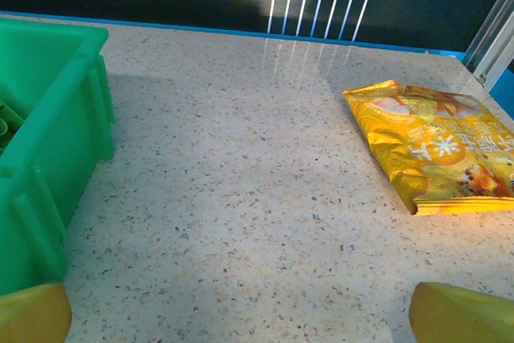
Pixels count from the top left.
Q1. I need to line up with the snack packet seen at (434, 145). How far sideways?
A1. The lateral offset of the snack packet seen at (434, 145) from the gripper fingertips is 144mm right.

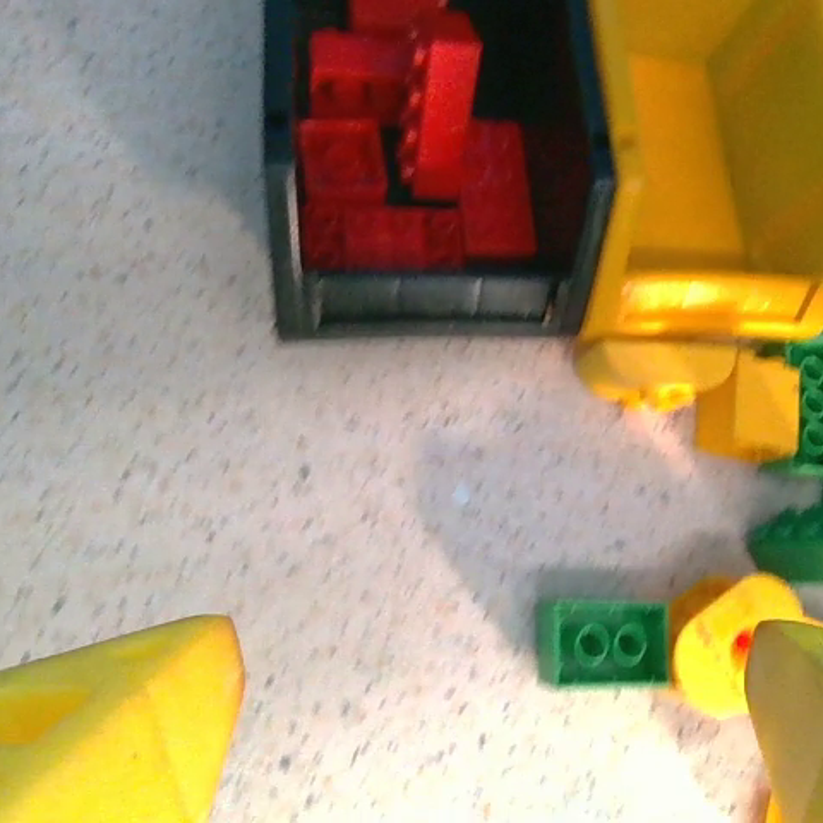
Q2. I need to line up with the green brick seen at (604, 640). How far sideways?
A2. The lateral offset of the green brick seen at (604, 640) from the gripper fingertips is 43mm right.

